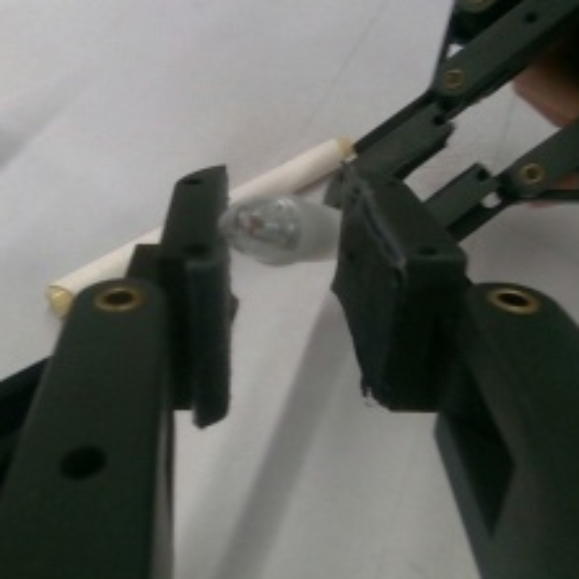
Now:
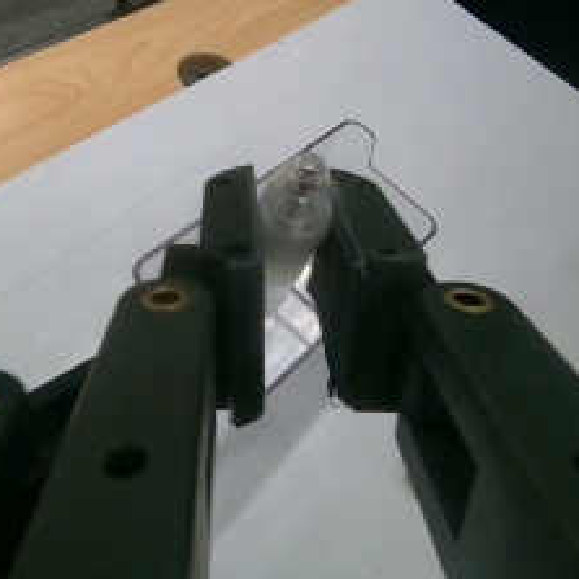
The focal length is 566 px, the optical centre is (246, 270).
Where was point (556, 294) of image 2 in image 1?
[271, 68]
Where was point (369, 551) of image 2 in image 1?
out of view
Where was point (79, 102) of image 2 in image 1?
out of view
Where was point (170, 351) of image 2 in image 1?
on the gripper
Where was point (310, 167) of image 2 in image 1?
moved
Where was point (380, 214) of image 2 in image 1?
on the gripper
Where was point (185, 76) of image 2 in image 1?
out of view
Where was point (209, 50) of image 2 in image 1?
out of view
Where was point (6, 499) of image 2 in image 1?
on the gripper
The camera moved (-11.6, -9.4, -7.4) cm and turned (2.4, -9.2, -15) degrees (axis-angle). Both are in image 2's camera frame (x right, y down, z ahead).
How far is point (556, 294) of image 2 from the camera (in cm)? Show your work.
Same point in image 1: (271, 68)
Lens distortion: small
With the camera's turn undone = (271, 68) rotated by (-2.4, 9.2, 15) degrees = (411, 114)
Shift in y = 114 - 294 = -180 px
Pixels from centre = 114 - 270 = -156 px
Depth = (focal length * move down - pixels from centre * move ahead) / shift = (566 * (-9.4) - (-156) * (-7.4)) / (-180) = (-5320.4 - 1154.4) / (-180) = -6474.8 / (-180) = 36.0 cm
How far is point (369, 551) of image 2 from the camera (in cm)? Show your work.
Same point in image 1: out of view, so can't triangulate
Depth by eye ~ 25.2 cm
